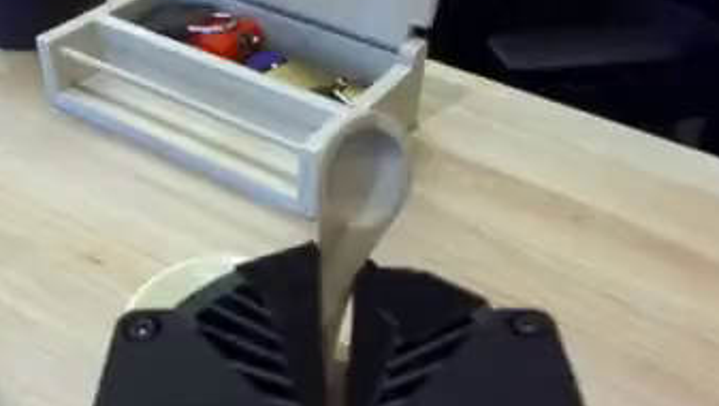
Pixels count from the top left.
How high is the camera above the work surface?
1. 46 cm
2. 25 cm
2.
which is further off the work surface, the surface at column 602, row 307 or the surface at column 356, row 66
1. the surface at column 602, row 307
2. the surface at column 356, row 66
2.
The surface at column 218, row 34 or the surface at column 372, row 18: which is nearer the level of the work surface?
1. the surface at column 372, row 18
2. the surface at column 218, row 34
2.
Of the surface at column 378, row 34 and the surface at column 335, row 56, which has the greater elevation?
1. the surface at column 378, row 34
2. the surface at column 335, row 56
1.
